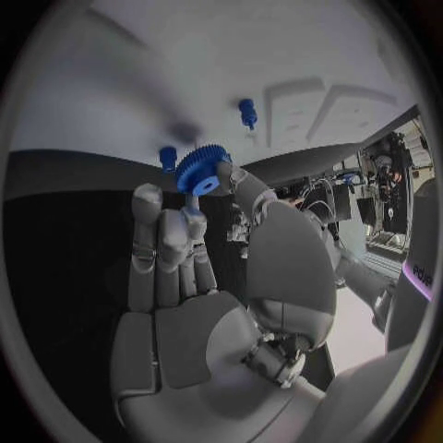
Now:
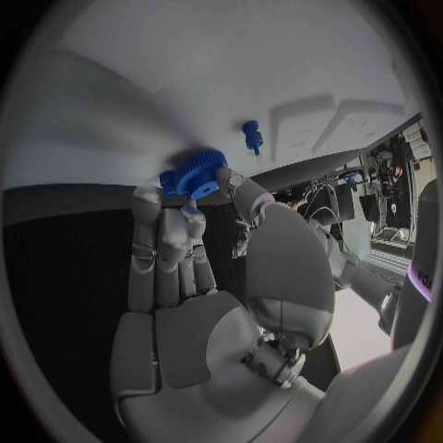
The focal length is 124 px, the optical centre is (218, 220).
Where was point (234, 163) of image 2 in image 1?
[232, 147]
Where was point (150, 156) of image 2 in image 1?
[151, 130]
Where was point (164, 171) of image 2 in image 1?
[163, 148]
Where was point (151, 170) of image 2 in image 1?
[151, 146]
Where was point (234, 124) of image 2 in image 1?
[230, 101]
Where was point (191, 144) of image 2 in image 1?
[190, 120]
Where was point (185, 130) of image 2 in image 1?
[185, 104]
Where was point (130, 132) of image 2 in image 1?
[135, 102]
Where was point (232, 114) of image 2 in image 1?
[228, 91]
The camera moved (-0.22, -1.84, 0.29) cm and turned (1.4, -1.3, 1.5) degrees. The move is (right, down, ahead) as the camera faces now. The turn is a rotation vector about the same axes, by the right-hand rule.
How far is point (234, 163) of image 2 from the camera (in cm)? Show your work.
In image 1: (232, 147)
Lens distortion: too large to triangulate
Depth ≈ 16.6 cm
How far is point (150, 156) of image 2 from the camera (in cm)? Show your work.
In image 1: (151, 130)
Lens distortion: too large to triangulate
Depth ≈ 9.5 cm
